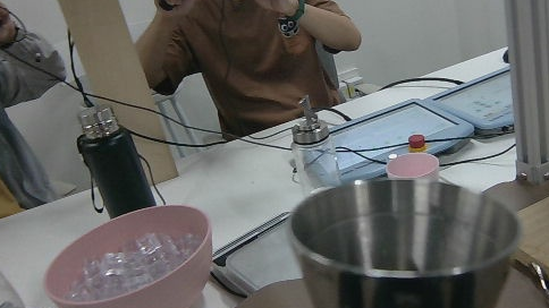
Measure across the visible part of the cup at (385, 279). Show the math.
Actual size ≈ 8.1 cm
Edges: (304, 279), (504, 279)
Size in the image = 504 − 304 = 200 px
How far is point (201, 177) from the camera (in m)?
1.033
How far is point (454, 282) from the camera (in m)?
0.189
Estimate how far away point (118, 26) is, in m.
0.940
